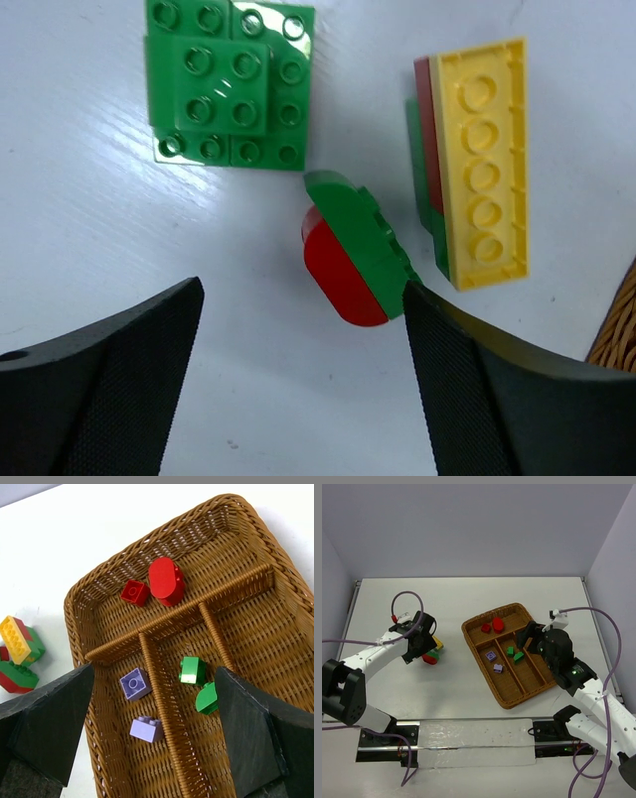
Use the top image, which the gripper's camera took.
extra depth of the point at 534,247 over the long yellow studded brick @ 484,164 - 65mm
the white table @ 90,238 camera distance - 202mm
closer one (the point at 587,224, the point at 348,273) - the point at 348,273
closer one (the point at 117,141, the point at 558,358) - the point at 558,358
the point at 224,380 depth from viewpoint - 238mm
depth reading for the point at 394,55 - 179mm
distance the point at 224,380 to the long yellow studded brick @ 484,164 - 190mm
